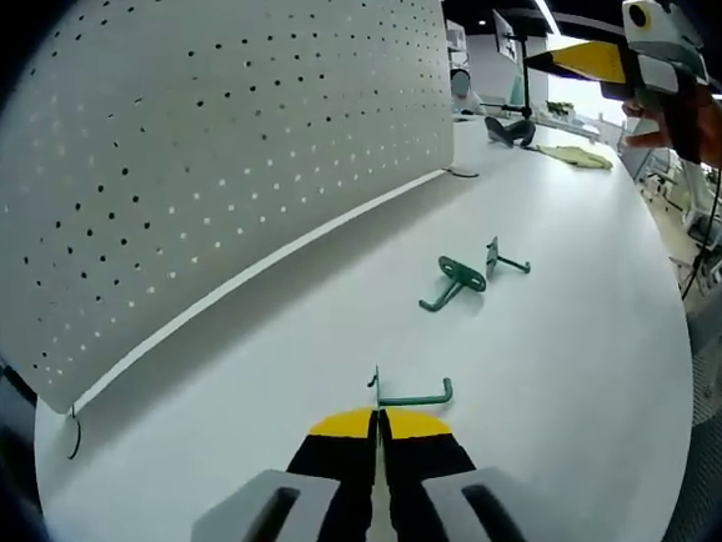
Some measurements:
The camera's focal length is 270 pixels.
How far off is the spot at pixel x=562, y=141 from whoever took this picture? roughly 77.6 cm
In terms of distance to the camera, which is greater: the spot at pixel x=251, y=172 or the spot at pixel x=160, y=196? the spot at pixel x=251, y=172
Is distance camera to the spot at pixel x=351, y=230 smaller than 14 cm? no
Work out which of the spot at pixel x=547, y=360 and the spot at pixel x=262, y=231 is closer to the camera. the spot at pixel x=547, y=360
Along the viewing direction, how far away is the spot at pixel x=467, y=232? roughly 26.6 cm
